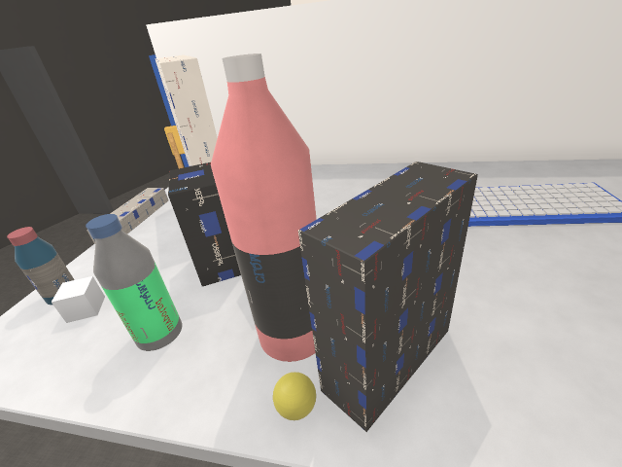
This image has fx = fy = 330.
From the lens, the ball @ (294, 396) is about 30.1 centimeters away.
Looking at the box @ (385, 283) and the bottle @ (266, 206), the camera sits closer to the box.
The real-world distance between the box @ (385, 283) and the ball @ (294, 396) is approximately 15.3 centimeters.
Seen from the camera, the cube @ (79, 299) lies at a depth of 45.6 centimeters.
The distance from the camera to the surface at (21, 291) is 205.4 centimeters.
In camera coordinates, the surface at (75, 287) has a depth of 46.9 centimeters.
